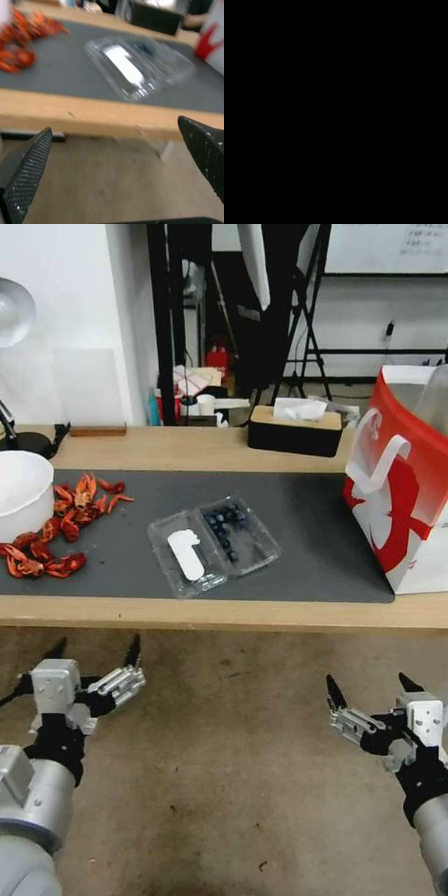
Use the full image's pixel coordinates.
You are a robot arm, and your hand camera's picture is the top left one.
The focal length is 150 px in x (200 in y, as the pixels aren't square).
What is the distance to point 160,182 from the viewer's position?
3.702 ft

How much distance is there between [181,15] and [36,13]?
0.605 m

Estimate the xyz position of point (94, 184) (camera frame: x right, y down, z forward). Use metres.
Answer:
(-0.114, 0.358, 0.989)

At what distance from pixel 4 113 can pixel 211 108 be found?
394 mm

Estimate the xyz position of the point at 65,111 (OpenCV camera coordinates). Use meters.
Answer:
(-0.074, -0.001, 0.239)

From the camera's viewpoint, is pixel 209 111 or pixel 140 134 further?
pixel 209 111

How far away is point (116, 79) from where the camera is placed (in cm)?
33.8

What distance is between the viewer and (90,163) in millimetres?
1084

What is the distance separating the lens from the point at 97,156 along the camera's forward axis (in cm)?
113.3

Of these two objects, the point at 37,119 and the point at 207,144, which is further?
the point at 37,119

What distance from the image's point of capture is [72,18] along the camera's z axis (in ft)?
1.929

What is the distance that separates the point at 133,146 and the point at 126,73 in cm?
101.7

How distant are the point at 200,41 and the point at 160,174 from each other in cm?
81.7

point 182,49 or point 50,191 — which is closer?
point 182,49

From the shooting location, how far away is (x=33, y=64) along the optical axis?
0.308 m

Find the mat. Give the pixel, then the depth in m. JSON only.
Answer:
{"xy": [70, 74], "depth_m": 0.311}

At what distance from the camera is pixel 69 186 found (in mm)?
941

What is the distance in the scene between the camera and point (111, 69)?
36.4cm
